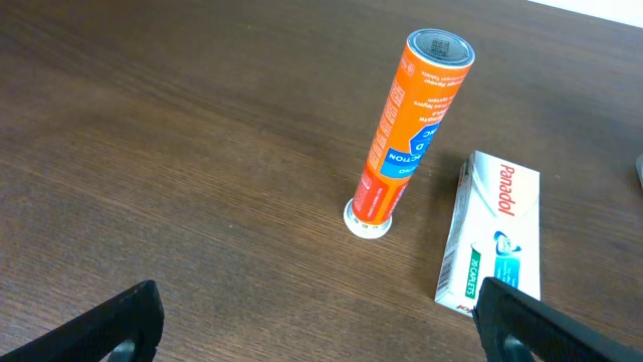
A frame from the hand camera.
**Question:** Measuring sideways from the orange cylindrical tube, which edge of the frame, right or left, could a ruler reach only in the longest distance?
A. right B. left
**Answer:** B

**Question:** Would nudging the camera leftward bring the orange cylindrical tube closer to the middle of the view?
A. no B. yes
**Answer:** A

